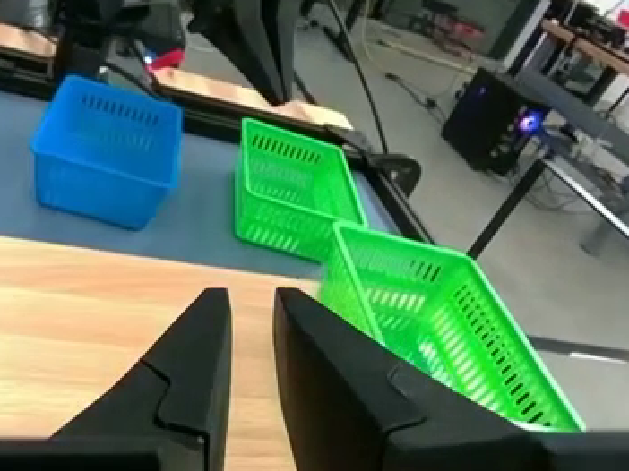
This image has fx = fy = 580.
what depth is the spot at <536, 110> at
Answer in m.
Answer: About 3.996 meters
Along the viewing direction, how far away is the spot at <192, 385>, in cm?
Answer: About 6.7 centimeters
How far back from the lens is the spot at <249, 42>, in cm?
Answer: About 35.5 centimeters
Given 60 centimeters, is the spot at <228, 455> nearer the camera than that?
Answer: Yes
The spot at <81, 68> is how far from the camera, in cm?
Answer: About 59.5 centimeters
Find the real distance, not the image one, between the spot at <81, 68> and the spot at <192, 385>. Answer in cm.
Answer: About 61.2 centimeters
